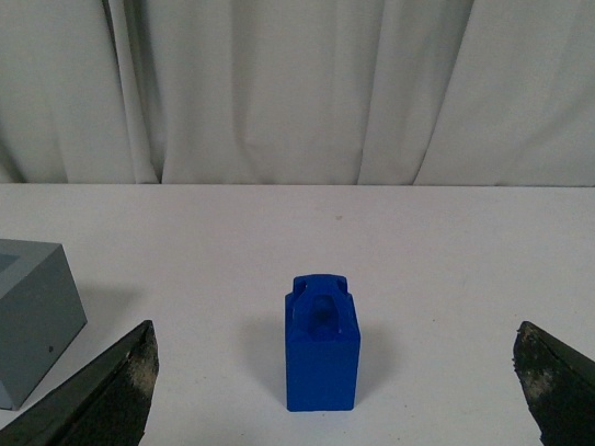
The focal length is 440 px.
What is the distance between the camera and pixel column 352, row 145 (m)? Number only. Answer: 0.577
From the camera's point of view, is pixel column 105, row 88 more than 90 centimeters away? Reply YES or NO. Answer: NO.
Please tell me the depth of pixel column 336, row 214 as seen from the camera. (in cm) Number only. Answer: 54.9
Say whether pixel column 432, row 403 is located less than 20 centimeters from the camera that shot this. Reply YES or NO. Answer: NO.
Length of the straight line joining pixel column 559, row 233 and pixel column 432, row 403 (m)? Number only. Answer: 0.320
